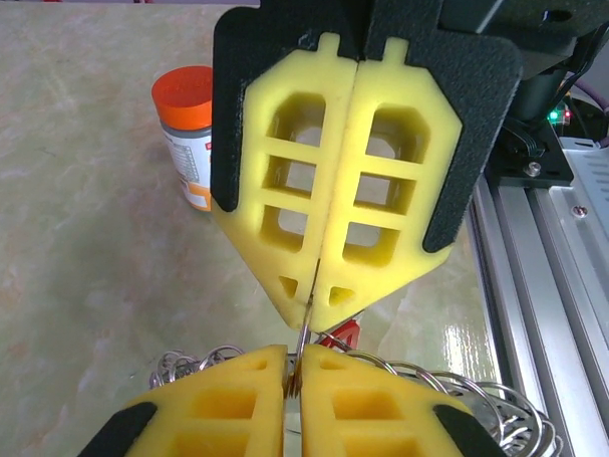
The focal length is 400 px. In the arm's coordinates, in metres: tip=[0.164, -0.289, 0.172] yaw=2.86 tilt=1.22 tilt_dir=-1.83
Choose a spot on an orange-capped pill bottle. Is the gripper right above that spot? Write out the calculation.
Orange-capped pill bottle: pixel (186, 137)
Spot straight below the gripper: (292, 338)
Error right in the image ≈ -0.079 m
Error up in the image ≈ 0.176 m
Image right, in the arm's axes = (cos(yaw), sin(yaw)) = (cos(2.86), sin(2.86)) = (-0.961, 0.278)
Image up, in the arm's axes = (-sin(yaw), cos(yaw)) = (-0.278, -0.961)
Move = error right * image right + error up * image up = -0.079 * (-0.961, 0.278) + 0.176 * (-0.278, -0.961) = (0.027, -0.191) m
Target = tip + move = (0.164, -0.289) + (0.027, -0.191) = (0.191, -0.480) m
Distance to move = sqrt(0.027^2 + (-0.191)^2) = 0.193 m
Lined up (within 0.02 m)? 0.193 >= 0.02, so no
